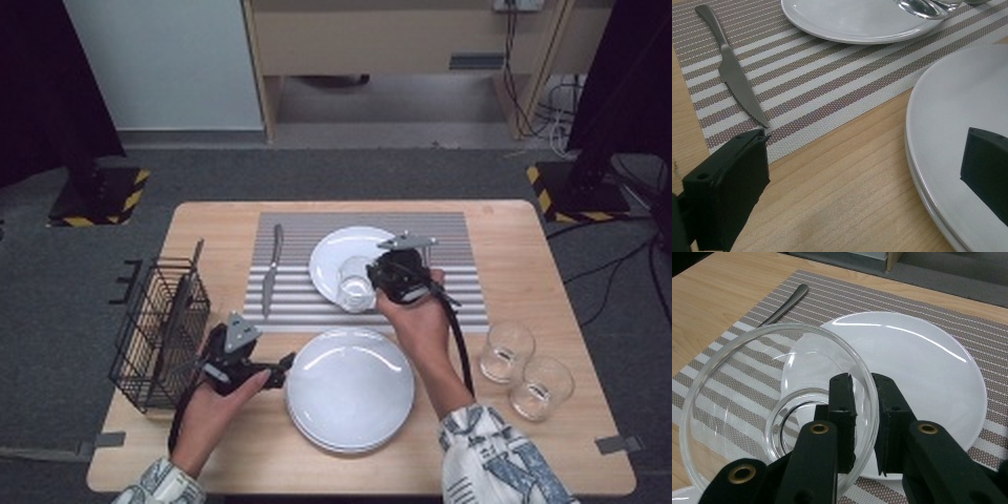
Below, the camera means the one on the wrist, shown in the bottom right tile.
distance camera to the small plate @ <910, 366>: 10.0 inches
point <816, 315> z-depth: 12.6 inches
camera proximity point <814, 380> vs point <942, 403>: Point <814, 380>
point-to-point distance the small plate @ <910, 366>–point <779, 350>: 6.2 inches
farther item, point <739, 487> vs point <1001, 452>: Point <1001, 452>
point <779, 350> vs point <1001, 429> nearer camera: Point <779, 350>
